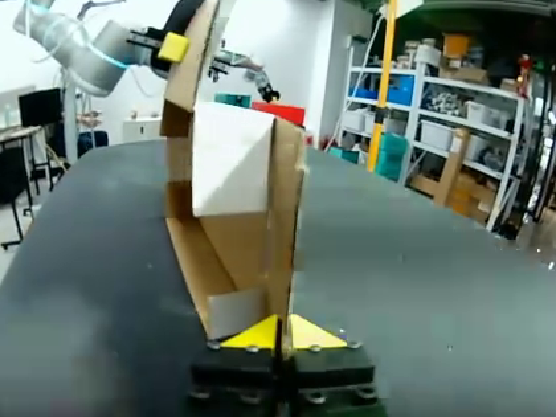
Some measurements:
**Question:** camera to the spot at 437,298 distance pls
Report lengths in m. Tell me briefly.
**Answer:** The distance between the lens and the spot at 437,298 is 0.225 meters.

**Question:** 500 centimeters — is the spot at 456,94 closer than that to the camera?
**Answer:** Yes

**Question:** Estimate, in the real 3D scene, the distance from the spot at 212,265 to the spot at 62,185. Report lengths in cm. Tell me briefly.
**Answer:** distance from the spot at 212,265 to the spot at 62,185 is roughly 34.4 centimeters

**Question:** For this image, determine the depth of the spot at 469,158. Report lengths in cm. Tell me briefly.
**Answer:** Measured from the camera, the spot at 469,158 is 210.1 centimeters away.

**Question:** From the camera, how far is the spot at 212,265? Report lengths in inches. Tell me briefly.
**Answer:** Along the camera's viewing axis, the spot at 212,265 is 9.6 inches out.

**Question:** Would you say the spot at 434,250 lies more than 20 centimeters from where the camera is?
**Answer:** Yes

